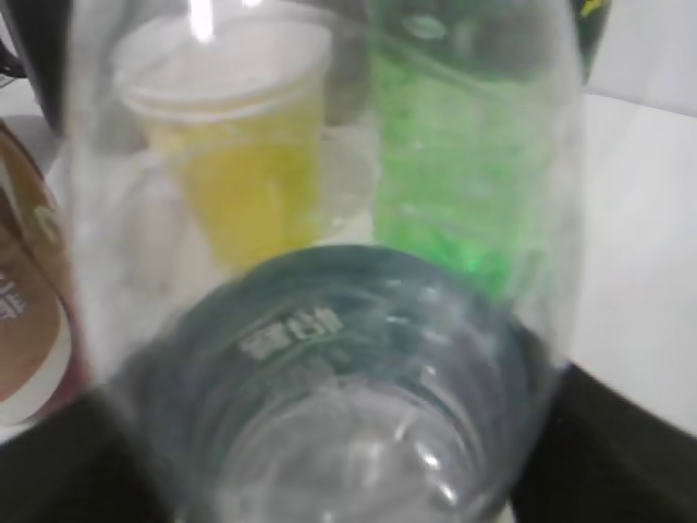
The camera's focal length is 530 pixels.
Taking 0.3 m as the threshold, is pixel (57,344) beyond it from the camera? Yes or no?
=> no
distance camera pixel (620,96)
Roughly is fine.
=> around 0.29 m
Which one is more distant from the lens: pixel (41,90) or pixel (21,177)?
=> pixel (41,90)
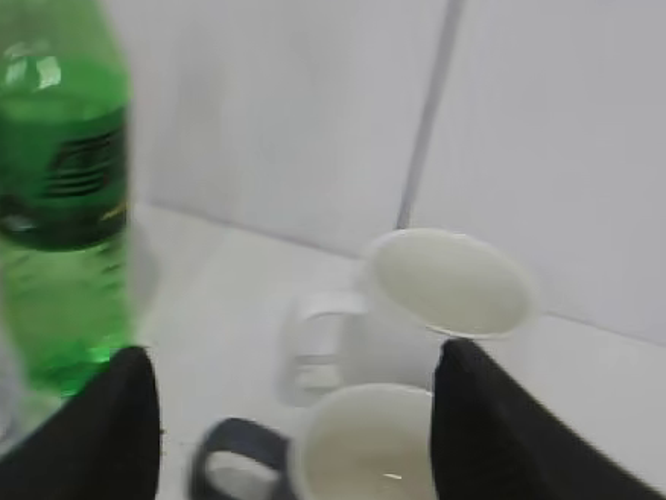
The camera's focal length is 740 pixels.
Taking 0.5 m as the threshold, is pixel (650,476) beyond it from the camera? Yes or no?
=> no
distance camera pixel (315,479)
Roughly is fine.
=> around 0.27 m
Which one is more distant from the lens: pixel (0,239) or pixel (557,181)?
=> pixel (557,181)
